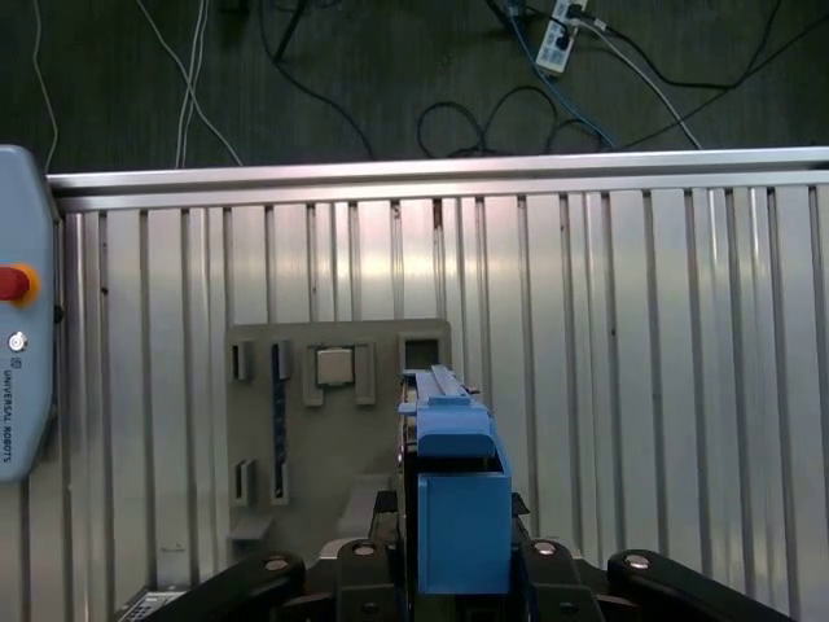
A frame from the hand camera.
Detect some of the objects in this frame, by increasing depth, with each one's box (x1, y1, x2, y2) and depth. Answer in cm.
- gray plastic board: [225, 320, 451, 561], 47.2 cm
- white power strip: [535, 0, 588, 75], 133.2 cm

